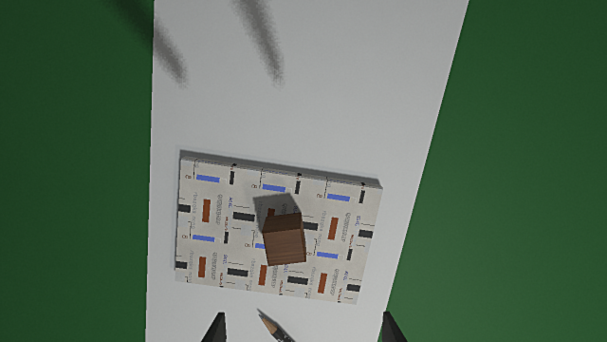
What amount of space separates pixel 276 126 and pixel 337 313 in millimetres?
205

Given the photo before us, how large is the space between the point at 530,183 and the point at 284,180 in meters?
0.229

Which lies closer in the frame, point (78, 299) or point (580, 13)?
point (580, 13)

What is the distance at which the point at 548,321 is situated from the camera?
0.317 m

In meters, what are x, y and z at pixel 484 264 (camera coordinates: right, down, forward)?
(0.182, 0.094, 0.299)

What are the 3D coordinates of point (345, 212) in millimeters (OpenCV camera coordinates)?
(39, 38, 273)

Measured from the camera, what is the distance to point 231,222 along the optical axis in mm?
275

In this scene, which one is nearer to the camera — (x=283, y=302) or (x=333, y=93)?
(x=333, y=93)

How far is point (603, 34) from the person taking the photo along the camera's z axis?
0.803 ft

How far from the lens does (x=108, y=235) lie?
0.290m

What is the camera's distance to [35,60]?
24.9 cm

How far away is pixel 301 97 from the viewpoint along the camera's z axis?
257 millimetres

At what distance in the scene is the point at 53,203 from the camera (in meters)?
0.282

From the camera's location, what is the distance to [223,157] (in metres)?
0.270

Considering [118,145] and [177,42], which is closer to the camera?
[177,42]

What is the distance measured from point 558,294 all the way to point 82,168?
0.485 meters

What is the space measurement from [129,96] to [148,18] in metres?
0.066
